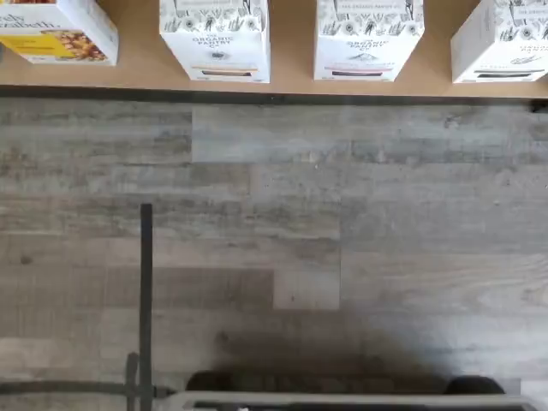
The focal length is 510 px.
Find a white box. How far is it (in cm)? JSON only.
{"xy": [217, 38], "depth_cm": 62.0}
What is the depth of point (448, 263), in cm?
82.9
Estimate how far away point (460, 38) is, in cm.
72.0
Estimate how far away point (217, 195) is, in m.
0.85
